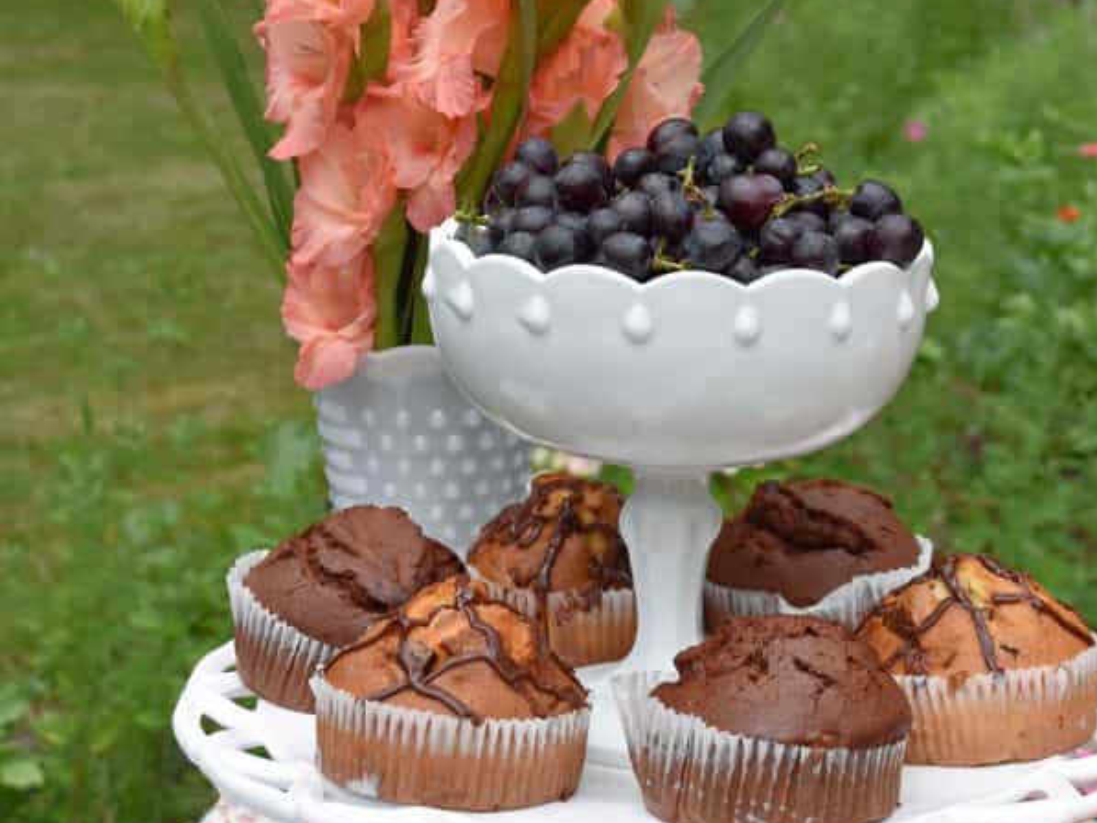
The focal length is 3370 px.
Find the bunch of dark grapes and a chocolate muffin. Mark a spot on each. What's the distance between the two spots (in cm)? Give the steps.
Bunch of dark grapes: pixel (691, 208), depth ≈ 116.9 cm
Chocolate muffin: pixel (770, 732), depth ≈ 112.1 cm
Difference in the image plane ≈ 17.5 cm
Depth difference = 116.9 - 112.1 = 4.8 cm
Straight-line distance = √(difference in the image plane² + depth difference²) = √(17.5² + 4.8²) = 18.1 cm
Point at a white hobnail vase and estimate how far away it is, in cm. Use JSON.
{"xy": [418, 445], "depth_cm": 135.6}
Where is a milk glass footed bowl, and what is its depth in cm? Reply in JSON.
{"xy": [673, 392], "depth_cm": 114.8}
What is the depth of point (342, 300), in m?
1.342
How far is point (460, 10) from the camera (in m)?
1.275
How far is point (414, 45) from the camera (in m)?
1.309
